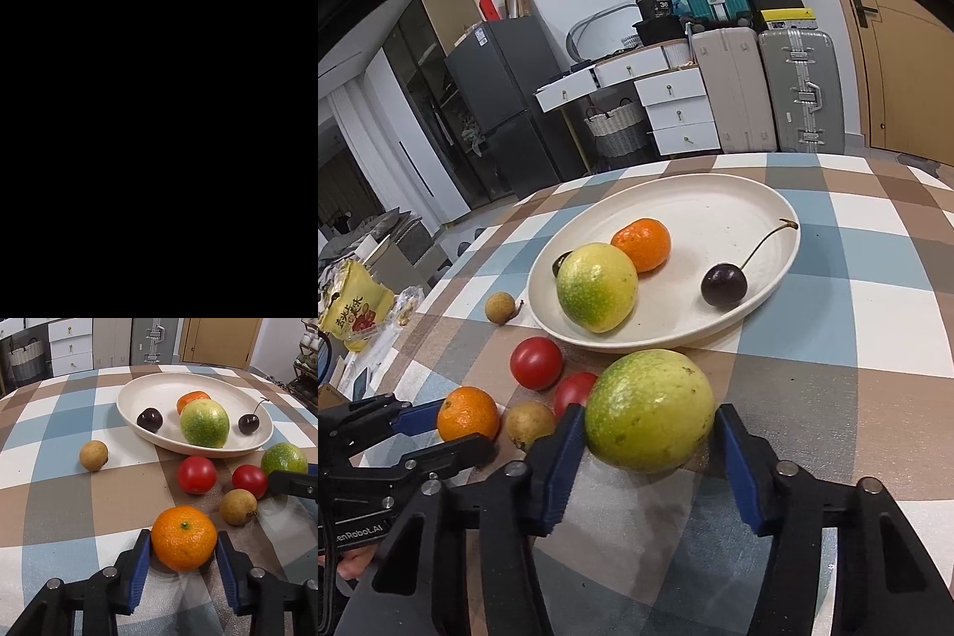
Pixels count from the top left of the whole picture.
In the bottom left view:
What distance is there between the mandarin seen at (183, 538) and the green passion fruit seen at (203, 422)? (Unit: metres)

0.120 metres

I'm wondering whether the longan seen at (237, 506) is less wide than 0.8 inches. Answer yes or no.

no

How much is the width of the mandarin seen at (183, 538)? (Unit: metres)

0.043 metres

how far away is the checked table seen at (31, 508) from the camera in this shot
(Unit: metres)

0.144 metres

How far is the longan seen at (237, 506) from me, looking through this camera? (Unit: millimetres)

154 millimetres

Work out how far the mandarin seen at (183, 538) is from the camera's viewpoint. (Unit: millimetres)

115 millimetres

